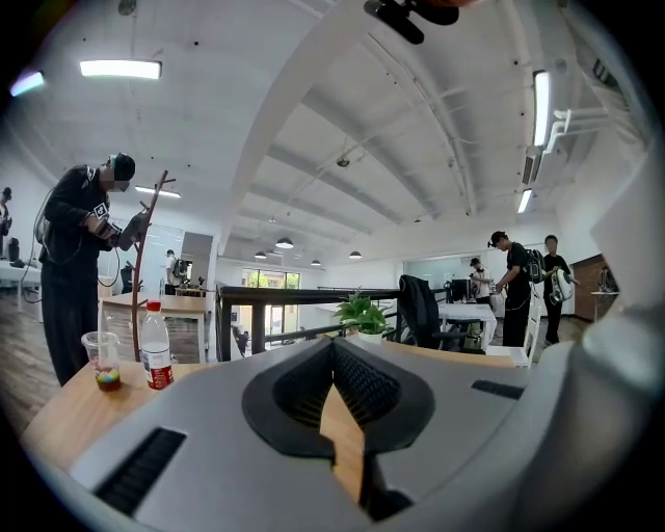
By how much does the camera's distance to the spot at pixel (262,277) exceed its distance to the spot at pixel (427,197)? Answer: 2.3 m
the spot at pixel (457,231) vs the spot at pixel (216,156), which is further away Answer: the spot at pixel (457,231)
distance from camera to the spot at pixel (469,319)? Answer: 1.2 m
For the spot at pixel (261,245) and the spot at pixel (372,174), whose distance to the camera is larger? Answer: the spot at pixel (261,245)
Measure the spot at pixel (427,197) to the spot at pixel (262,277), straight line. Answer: 6.8 m
